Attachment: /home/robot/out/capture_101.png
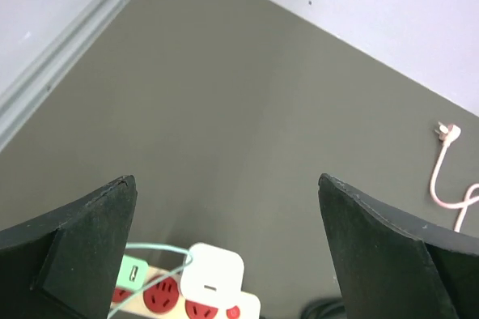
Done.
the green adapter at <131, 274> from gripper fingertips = 185 millimeters
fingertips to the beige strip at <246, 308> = 252 millimeters
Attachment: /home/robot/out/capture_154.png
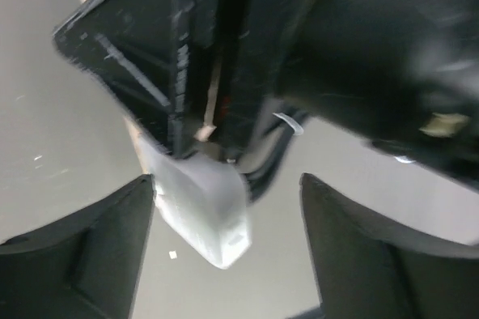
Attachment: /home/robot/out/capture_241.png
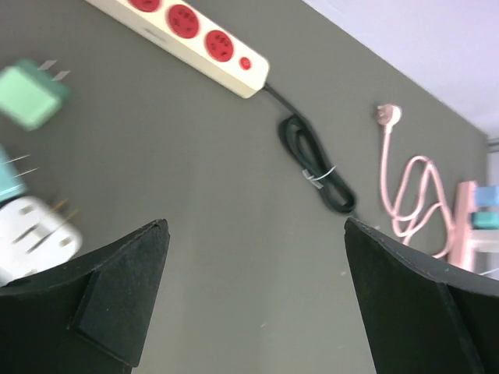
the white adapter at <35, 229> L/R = Left
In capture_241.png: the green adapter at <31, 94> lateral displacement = 186 millimeters to the left
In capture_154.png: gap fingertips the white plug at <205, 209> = 25 millimeters
